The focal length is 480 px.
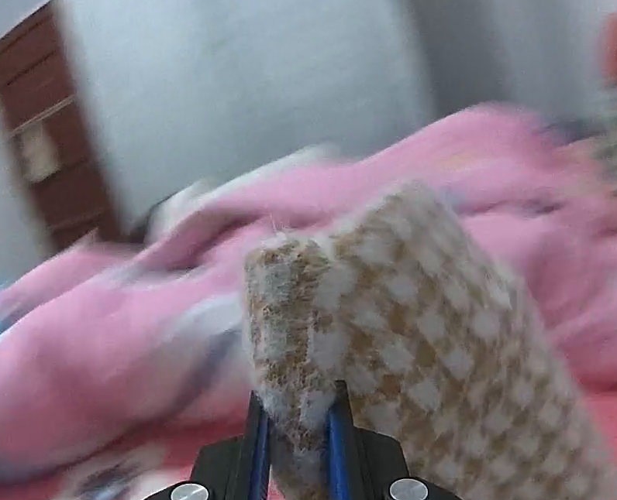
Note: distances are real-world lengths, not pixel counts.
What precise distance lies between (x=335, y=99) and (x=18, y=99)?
1903 mm

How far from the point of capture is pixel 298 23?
190.3 centimetres

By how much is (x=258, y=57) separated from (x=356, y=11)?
473 mm

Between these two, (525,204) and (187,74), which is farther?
(187,74)

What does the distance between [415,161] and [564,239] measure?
0.928ft

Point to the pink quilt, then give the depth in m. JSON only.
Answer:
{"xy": [137, 335], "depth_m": 0.667}

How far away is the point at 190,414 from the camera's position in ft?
2.279

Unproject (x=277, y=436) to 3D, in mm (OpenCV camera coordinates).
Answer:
(-8, 45, 111)

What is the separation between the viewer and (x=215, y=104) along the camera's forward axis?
2.127 meters

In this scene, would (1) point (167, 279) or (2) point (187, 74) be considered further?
(2) point (187, 74)

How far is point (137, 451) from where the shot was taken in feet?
2.320

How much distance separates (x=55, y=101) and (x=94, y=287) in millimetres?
2144

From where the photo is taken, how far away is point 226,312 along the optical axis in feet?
2.199

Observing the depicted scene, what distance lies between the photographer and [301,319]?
122mm

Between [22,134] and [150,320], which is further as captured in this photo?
[22,134]

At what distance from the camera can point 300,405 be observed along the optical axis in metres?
0.112

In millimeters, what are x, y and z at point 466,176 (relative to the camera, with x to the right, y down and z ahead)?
(238, -113, 693)

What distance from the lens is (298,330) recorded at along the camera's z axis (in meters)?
0.121

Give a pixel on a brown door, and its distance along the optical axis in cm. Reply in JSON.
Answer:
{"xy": [44, 126], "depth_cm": 241.2}
